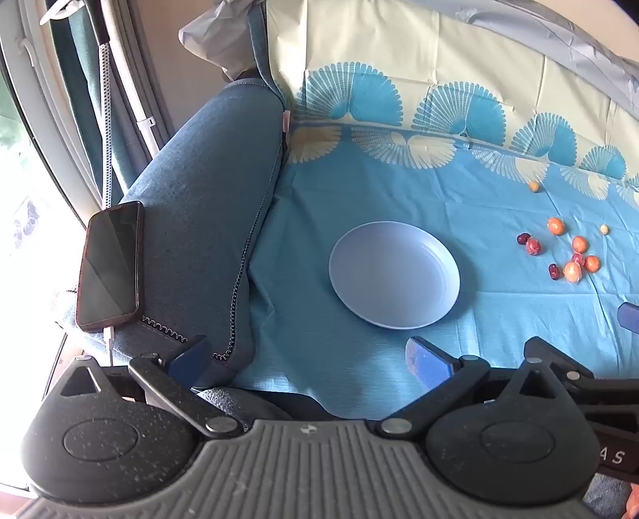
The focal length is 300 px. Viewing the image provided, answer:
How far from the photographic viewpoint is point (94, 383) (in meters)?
0.068

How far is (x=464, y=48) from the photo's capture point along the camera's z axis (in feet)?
1.628

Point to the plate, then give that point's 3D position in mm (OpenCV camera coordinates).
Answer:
[439,308], at (181, 58, 387)

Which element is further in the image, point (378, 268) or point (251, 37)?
point (251, 37)

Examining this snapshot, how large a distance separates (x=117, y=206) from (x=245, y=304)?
0.706 feet

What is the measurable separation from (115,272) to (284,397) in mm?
226

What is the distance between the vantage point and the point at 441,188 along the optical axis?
571 millimetres

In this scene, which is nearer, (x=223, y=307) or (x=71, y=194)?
(x=223, y=307)

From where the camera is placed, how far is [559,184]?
57.2 centimetres

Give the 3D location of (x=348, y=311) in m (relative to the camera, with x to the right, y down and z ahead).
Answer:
(0.052, 0.061, 0.403)

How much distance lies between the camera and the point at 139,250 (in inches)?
10.82

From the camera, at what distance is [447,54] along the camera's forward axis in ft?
1.696

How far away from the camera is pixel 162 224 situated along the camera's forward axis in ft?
1.020

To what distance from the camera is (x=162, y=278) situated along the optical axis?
277 millimetres

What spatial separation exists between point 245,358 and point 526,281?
0.464 metres

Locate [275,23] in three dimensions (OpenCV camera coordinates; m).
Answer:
(-0.083, -0.571, 0.521)

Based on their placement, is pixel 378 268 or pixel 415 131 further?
pixel 415 131

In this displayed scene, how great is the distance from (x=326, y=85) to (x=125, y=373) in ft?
2.331
